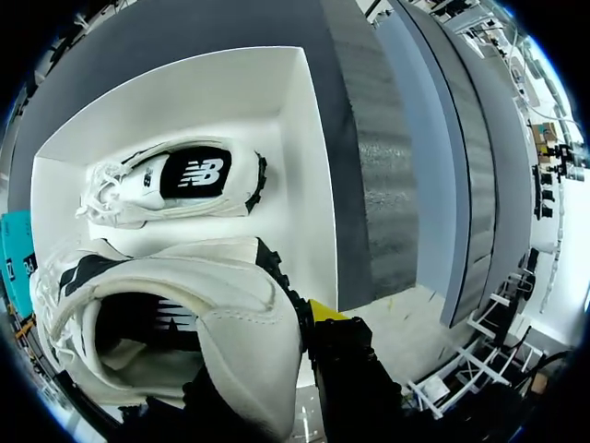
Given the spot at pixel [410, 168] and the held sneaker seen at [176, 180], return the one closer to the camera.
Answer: The held sneaker seen at [176, 180].
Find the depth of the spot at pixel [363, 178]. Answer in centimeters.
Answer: 28.1 centimeters.
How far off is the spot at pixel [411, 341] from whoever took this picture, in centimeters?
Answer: 143.5 centimeters.
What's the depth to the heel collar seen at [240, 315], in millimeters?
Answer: 62 millimeters.
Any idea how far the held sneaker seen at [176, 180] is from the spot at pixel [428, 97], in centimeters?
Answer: 61.9 centimeters.
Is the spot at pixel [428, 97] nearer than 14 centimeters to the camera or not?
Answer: No.
